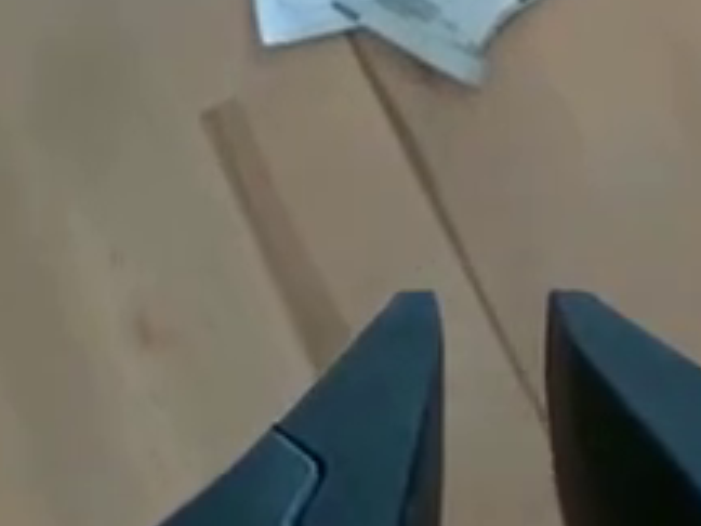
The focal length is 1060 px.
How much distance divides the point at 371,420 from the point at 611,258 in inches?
7.44

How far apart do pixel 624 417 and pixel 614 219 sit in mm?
183

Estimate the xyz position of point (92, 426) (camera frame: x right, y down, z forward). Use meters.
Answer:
(-0.063, 0.040, 0.268)

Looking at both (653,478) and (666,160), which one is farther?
(666,160)

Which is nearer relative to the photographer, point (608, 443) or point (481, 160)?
point (608, 443)

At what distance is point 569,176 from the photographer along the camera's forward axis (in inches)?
10.25

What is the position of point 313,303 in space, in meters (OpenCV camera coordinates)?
(-0.009, 0.010, 0.265)

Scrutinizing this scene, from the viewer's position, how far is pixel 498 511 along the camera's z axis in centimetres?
25.0

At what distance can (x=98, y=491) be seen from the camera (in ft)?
0.868

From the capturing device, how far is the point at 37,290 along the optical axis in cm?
27.6

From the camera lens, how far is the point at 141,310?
0.271 metres

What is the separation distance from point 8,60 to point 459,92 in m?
0.123

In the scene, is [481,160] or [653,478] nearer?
[653,478]

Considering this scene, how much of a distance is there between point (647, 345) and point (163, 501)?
19.1cm

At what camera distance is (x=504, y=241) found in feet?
0.853

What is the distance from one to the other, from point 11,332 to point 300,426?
21.4 cm

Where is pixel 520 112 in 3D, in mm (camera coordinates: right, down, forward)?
(44, -38, 265)

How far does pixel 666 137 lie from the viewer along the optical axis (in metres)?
0.258

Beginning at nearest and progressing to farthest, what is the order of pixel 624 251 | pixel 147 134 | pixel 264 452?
pixel 264 452
pixel 624 251
pixel 147 134

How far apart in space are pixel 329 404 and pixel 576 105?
7.82 inches

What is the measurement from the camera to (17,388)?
0.893 ft

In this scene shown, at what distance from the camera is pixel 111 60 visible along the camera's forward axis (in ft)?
0.932

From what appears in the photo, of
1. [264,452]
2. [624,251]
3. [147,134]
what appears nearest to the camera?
[264,452]
